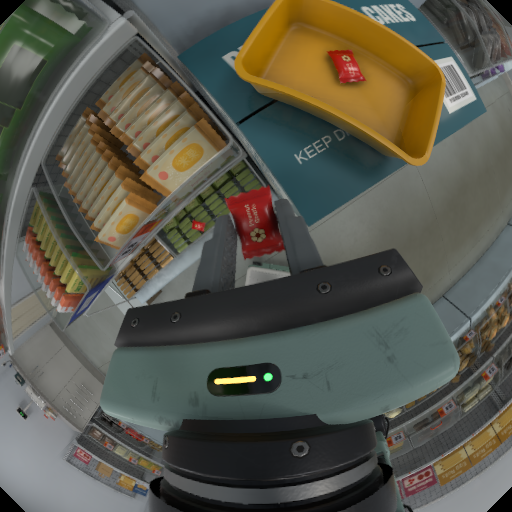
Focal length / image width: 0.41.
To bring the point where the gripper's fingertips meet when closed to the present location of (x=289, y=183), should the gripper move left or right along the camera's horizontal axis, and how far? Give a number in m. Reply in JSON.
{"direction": "right", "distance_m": 0.037}

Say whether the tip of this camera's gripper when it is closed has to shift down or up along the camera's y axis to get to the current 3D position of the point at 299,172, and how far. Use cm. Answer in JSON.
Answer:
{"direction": "up", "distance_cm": 6.3}

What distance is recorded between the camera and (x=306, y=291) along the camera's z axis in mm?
60

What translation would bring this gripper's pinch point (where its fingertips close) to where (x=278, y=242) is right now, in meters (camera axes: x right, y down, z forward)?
(0.017, 0.018, 0.000)

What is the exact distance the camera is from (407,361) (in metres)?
0.034

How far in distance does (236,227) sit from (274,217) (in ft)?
0.092

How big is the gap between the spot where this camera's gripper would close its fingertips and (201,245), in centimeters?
71.0

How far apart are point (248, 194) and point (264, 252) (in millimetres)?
44

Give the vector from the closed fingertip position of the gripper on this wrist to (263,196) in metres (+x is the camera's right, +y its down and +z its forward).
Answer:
(0.006, -0.014, -0.008)

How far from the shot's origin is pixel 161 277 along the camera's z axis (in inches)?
34.97

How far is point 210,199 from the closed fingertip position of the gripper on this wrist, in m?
0.594

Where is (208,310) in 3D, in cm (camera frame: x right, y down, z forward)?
(-1.6, 1.8, 6.5)

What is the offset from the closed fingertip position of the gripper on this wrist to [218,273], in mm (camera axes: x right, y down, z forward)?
(-17, 36, -51)

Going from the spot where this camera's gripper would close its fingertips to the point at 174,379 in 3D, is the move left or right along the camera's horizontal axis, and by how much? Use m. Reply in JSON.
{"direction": "left", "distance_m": 0.022}

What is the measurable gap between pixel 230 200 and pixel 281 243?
0.049 metres

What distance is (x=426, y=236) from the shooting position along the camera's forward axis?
3.646 feet

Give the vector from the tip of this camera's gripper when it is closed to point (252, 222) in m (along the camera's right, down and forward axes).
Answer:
(-0.002, 0.004, -0.008)

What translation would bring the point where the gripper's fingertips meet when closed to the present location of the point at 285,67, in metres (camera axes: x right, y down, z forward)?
(0.034, -0.186, 0.015)

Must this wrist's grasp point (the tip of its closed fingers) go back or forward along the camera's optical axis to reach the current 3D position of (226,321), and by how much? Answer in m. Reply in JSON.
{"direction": "back", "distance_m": 0.090}

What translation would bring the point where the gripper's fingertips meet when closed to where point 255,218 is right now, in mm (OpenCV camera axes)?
(0, 2, -9)
